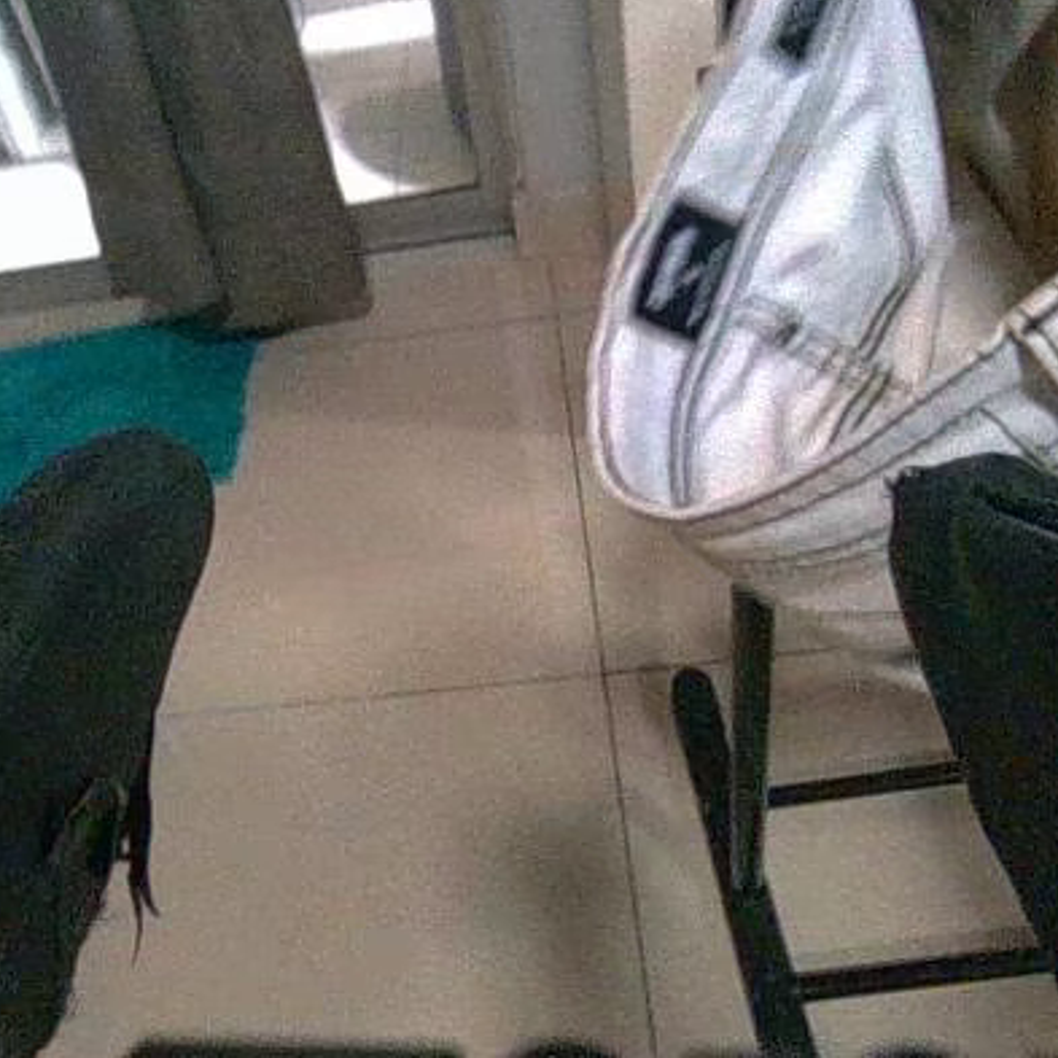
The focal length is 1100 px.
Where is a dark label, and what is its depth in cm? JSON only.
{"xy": [695, 243], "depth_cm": 29.4}
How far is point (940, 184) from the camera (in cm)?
30.2
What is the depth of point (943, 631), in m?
0.092
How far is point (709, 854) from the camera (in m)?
0.833
